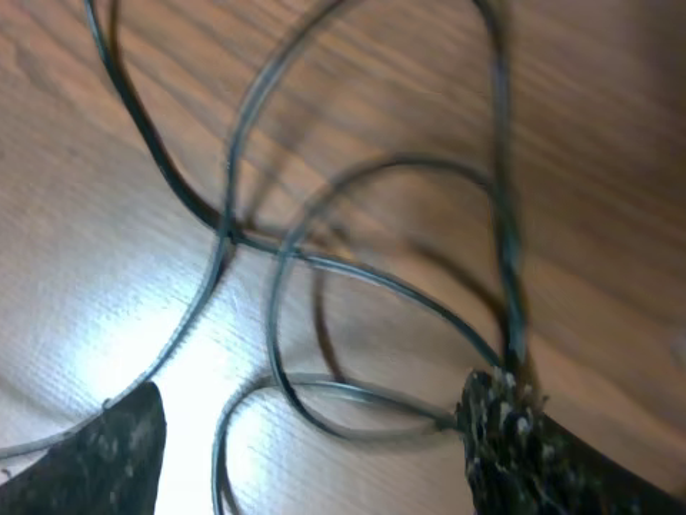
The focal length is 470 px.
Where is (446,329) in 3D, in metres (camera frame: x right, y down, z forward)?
(0.043, 0.031, 0.202)

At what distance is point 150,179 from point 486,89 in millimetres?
149

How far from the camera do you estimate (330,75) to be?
19.5cm

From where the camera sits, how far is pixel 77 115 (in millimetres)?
201

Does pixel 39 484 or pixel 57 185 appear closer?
pixel 39 484

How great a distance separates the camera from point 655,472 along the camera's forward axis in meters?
0.203

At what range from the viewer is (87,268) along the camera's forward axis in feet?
0.678

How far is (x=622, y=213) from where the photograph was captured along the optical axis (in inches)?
7.67

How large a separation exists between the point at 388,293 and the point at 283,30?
12.0 centimetres

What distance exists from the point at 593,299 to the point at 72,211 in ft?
0.759

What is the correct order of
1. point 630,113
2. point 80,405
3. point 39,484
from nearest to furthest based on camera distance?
point 39,484 < point 630,113 < point 80,405

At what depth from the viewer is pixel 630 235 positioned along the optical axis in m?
0.195

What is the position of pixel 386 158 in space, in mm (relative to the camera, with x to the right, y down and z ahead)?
(18, -42, 197)

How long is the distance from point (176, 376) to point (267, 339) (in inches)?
1.87

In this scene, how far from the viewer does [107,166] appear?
0.202m

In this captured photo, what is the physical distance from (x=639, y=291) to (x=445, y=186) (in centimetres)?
8.8

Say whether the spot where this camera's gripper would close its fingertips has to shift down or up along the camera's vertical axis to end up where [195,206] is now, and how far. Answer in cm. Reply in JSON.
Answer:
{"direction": "up", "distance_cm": 5.7}

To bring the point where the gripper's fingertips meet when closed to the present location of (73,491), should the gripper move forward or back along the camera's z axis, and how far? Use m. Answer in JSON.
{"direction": "back", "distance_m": 0.029}

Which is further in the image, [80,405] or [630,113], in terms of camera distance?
[80,405]

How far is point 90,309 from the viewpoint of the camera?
208 mm

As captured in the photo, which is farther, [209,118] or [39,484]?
[209,118]

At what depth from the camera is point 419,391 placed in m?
0.204

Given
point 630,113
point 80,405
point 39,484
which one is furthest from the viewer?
point 80,405

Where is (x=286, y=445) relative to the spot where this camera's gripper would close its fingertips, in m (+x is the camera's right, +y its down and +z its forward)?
(-0.017, 0.051, 0.115)

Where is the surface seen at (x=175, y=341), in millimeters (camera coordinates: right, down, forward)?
(-77, 39, 207)

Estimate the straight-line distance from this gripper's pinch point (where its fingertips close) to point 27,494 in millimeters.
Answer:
50

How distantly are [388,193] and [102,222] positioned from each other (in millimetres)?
130
